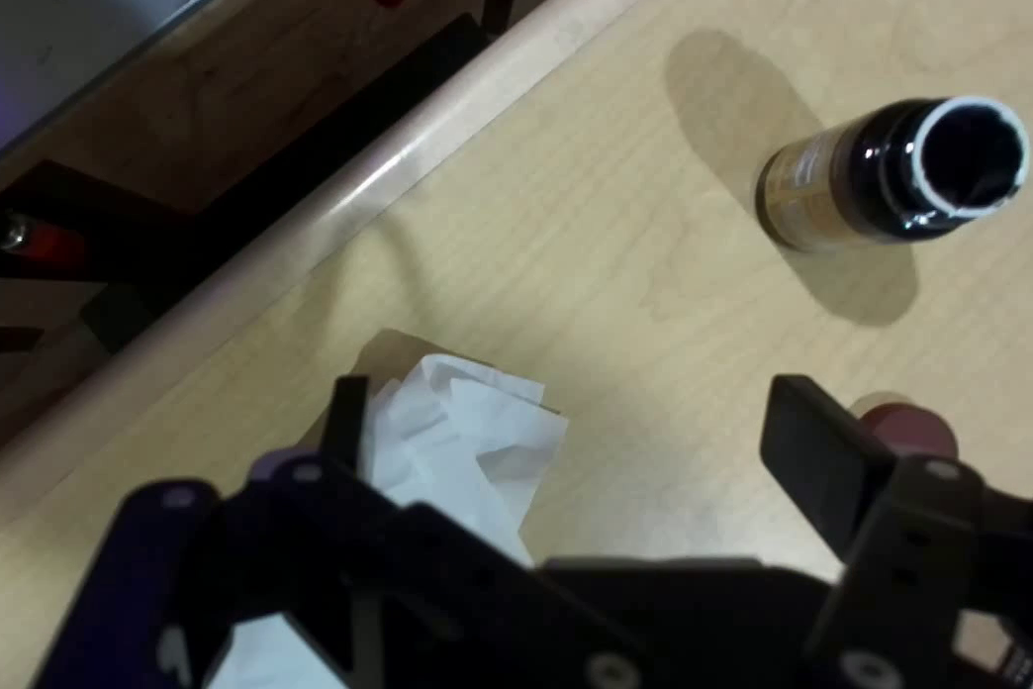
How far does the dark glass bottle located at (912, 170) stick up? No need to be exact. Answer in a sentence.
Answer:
It's 0.09m tall.
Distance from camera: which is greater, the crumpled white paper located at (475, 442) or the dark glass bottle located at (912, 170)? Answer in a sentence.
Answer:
The crumpled white paper is further away.
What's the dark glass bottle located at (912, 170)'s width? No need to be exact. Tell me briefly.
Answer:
0.04m, roughly.
